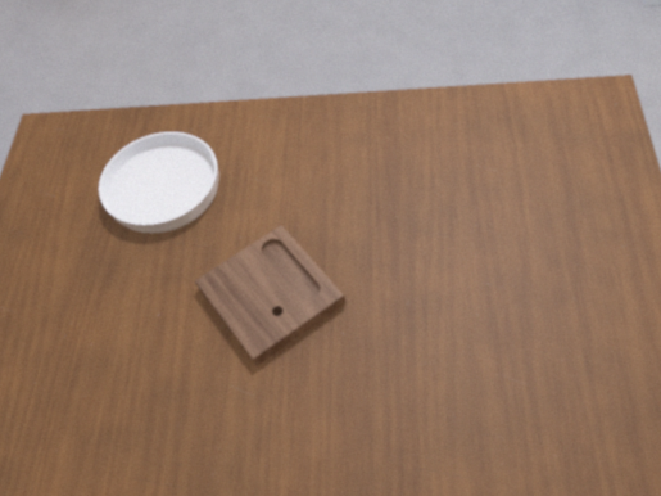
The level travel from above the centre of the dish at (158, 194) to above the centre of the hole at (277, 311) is 15 cm.
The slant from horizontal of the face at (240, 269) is 0°.
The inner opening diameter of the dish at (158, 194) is 9 cm.
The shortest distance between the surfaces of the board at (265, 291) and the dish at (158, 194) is 5 cm.
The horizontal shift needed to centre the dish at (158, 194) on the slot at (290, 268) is 13 cm.
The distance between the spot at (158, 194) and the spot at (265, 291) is 13 cm.
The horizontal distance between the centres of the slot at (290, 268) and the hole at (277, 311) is 3 cm.
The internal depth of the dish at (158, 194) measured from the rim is 1 cm.
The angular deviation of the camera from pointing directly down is 35°.
